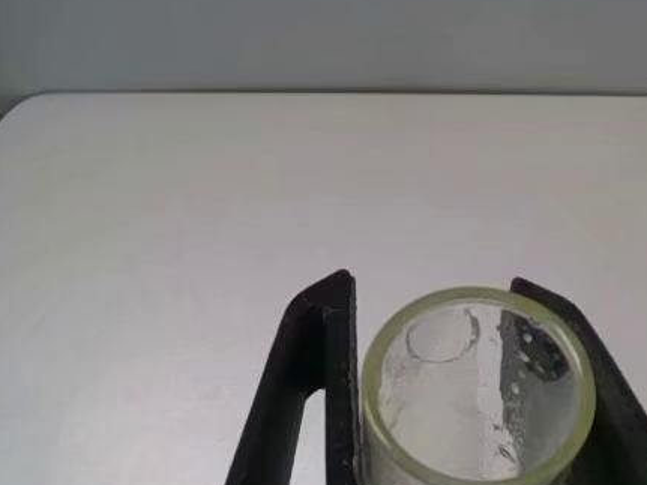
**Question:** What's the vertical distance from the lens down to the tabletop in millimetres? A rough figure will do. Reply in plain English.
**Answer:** The camera is 329 millimetres above the tabletop.

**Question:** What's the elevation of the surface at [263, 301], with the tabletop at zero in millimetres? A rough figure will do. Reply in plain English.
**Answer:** Relative to the tabletop, the height of the surface at [263, 301] is 0 millimetres.

